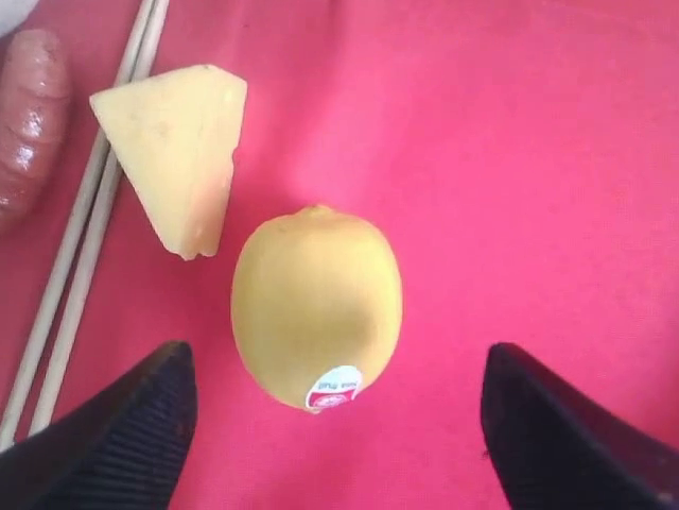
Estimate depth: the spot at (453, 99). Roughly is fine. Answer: It's about 19 cm away.
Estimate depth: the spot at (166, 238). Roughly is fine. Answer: It's about 19 cm away.
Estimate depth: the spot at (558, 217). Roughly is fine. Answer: It's about 18 cm away.
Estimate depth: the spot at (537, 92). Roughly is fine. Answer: It's about 19 cm away.
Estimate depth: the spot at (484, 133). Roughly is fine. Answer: It's about 19 cm away.
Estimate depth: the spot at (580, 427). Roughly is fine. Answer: It's about 8 cm away.
